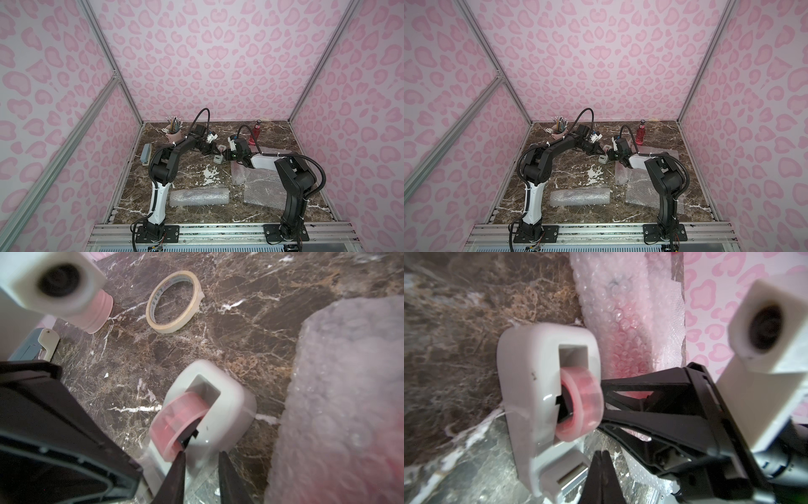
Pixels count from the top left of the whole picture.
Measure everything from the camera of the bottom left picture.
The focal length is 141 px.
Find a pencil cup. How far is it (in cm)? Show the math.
Location: (98, 312)
Edge pixels: (76, 326), (113, 301)
Size in the image = sqrt((113 - 76)^2 + (326 - 301)^2) = 45 px
Actual size: about 8.5 cm
Distance from the camera = focal length * actual size / size in the image = 141 * 8.5 / 45 = 26.6 cm
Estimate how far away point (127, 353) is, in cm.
22.8
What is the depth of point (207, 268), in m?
0.20
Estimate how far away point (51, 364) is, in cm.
10.8
